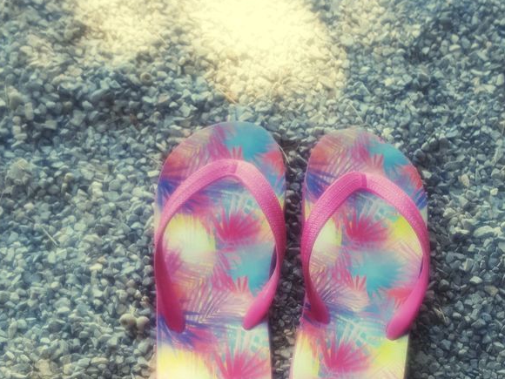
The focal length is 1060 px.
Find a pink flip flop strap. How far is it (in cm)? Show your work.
Position in the image: (182, 199)
Edge pixels: (182, 330), (247, 163)
Size in the image = √((247 − 182)² + (330 − 163)²) = 179 px
True size ≈ 13.1 cm
Distance = focal length × true size / size in the image = 1060 × 13.1 / 179 = 77.6 cm
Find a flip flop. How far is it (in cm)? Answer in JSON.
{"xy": [217, 276], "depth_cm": 80.5}
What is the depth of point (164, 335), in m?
0.771
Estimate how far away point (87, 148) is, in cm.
87.6
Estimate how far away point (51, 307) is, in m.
0.792
